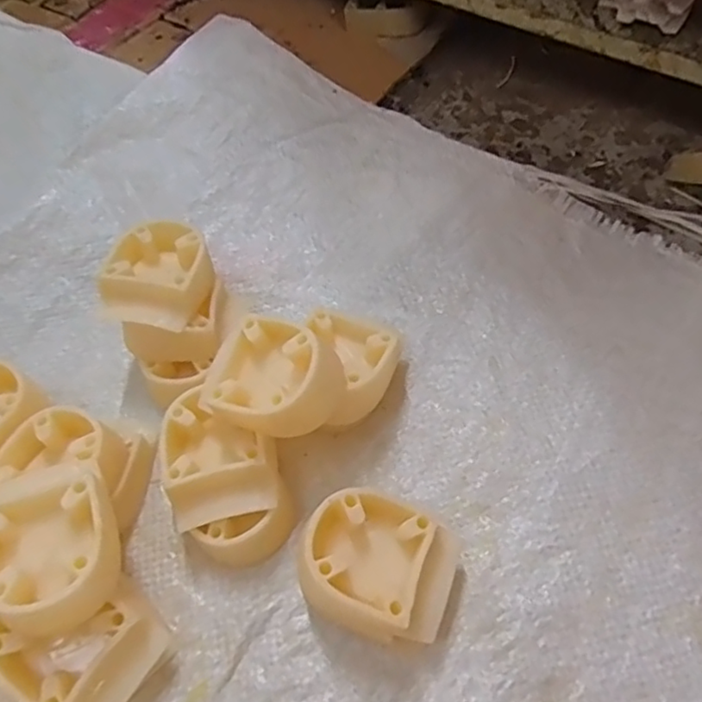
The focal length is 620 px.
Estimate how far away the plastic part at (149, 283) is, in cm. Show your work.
Edge pixels: (98, 277), (214, 277)
Actual size: about 5.8 cm
Size in pixels = 214 - 98 = 116 px
Depth = focal length * actual size / size in pixels = 620 * 5.8 / 116 = 31.0 cm
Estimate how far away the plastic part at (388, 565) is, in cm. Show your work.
Edge pixels: (302, 541), (450, 589)
Actual size: about 6.3 cm
Size in pixels = sqrt((450 - 302)^2 + (589 - 541)^2) = 156 px
Depth = focal length * actual size / size in pixels = 620 * 6.3 / 156 = 25.0 cm
